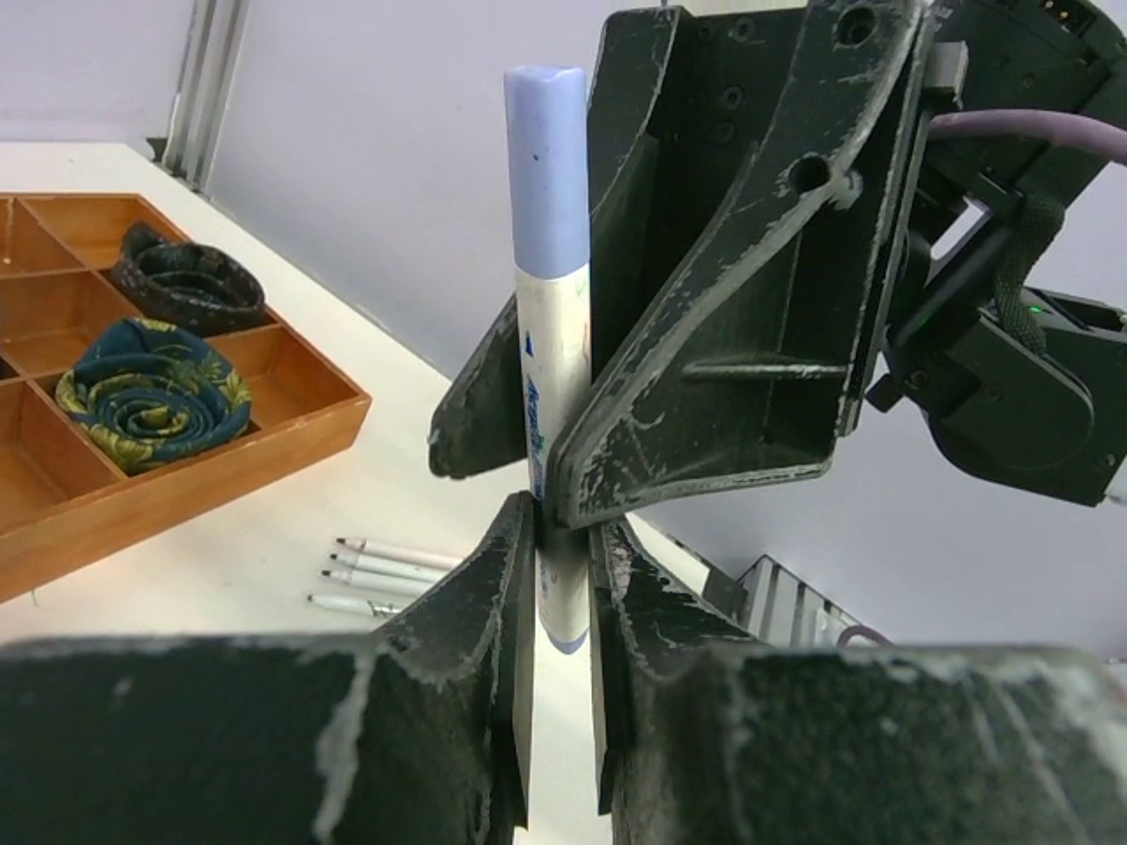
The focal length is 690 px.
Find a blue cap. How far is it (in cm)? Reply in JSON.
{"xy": [546, 97], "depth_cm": 9.7}
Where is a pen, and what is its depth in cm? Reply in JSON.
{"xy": [335, 602], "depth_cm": 38.9}
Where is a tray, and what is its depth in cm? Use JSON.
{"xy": [73, 509], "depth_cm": 30.7}
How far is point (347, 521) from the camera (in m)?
0.444
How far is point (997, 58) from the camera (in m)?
0.186
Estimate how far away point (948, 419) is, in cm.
21.1
